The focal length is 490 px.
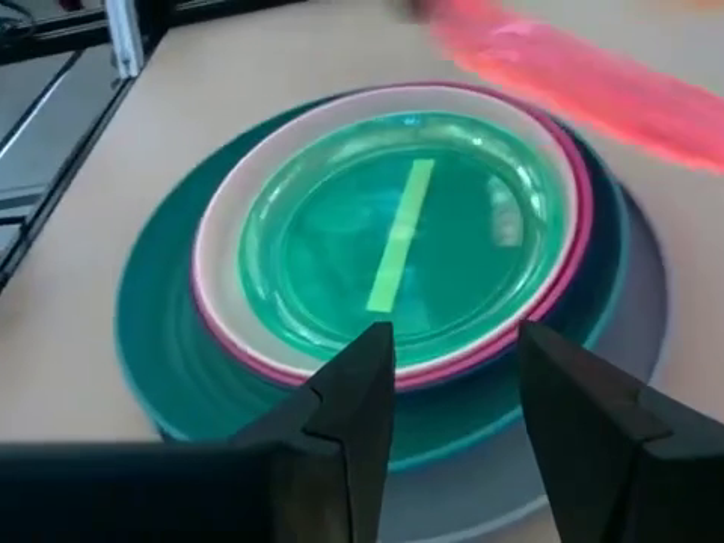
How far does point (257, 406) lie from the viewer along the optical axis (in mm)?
207

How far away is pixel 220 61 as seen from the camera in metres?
0.51

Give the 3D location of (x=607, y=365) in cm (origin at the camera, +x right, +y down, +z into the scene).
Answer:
(4.1, 1.6, 7.8)

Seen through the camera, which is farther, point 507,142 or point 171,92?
point 171,92

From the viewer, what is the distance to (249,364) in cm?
19.8

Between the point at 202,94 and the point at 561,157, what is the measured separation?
0.36 meters

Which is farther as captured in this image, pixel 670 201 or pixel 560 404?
pixel 670 201

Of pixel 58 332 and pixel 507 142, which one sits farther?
pixel 58 332

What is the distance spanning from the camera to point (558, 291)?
7.08 inches

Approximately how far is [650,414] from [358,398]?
4.0 cm

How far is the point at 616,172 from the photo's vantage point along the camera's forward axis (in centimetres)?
28.1

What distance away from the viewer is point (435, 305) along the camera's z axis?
206mm

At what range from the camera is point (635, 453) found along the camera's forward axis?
5.7 cm

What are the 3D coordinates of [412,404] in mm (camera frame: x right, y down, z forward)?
(19, 48, 175)

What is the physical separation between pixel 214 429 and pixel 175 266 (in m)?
0.11

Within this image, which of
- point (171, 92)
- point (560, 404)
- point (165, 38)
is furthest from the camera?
point (165, 38)

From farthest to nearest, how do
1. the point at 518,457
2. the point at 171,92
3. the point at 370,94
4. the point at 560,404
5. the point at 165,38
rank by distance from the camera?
the point at 165,38 → the point at 171,92 → the point at 370,94 → the point at 518,457 → the point at 560,404

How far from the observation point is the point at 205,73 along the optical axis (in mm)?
494

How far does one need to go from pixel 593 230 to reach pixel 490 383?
80mm

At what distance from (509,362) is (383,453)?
10.1 cm

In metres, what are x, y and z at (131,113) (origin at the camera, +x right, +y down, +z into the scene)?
(-0.212, -0.146, 0.471)

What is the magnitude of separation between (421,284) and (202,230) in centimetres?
11.8

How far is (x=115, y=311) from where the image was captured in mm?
242
